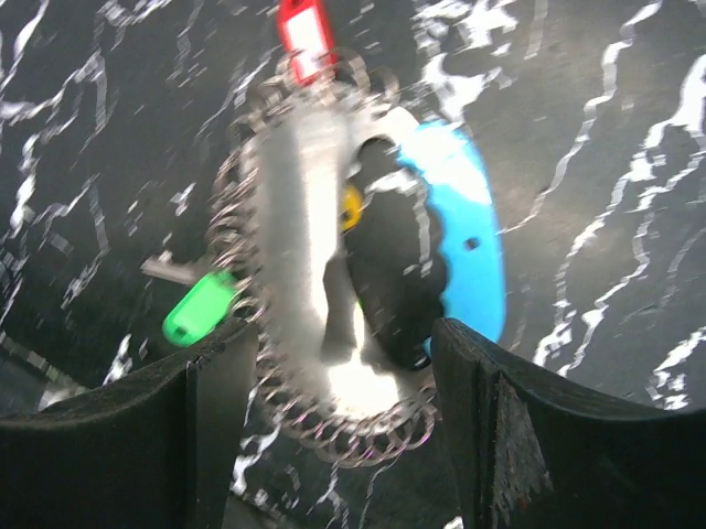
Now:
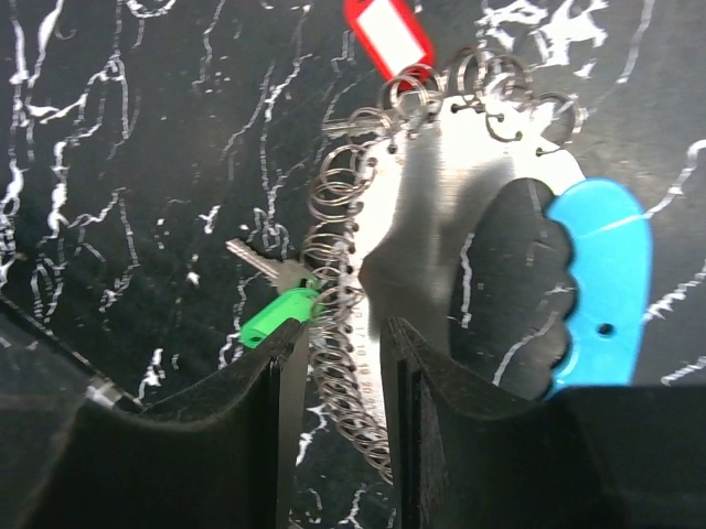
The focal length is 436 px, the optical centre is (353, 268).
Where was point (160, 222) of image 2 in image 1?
[133, 205]
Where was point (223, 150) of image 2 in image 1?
[196, 135]
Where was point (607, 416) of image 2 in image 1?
on the gripper
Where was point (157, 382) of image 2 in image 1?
[123, 373]
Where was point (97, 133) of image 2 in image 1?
[72, 125]
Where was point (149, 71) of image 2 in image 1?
[127, 67]
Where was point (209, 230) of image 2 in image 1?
[182, 210]
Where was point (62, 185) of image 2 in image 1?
[30, 177]
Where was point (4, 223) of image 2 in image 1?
out of view
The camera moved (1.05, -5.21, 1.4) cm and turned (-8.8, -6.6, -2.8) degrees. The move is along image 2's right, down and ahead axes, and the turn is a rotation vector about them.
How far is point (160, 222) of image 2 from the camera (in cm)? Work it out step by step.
Same point in image 1: (133, 205)
Lens distortion: small
Without the rotation = (133, 205) rotated by (8.8, 6.6, 2.8) degrees = (191, 130)
Shift in y = 130 - 222 = -92 px
Pixels from centre = 130 - 268 = -138 px
Depth = (focal length * move down - pixels from centre * move ahead) / shift = (436 * (-5.21) - (-138) * 1.4) / (-92) = (-2271.56 - (-193.2)) / (-92) = -2078.36 / (-92) = 22.6 cm
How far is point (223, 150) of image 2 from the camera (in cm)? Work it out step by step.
Same point in image 1: (196, 135)
Lens distortion: small
Without the rotation = (196, 135) rotated by (8.8, 6.6, 2.8) degrees = (251, 57)
Shift in y = 57 - 150 = -93 px
Pixels from centre = 57 - 268 = -211 px
Depth = (focal length * move down - pixels from centre * move ahead) / shift = (436 * (-5.21) - (-211) * 1.4) / (-93) = (-2271.56 - (-295.4)) / (-93) = -1976.16 / (-93) = 21.2 cm
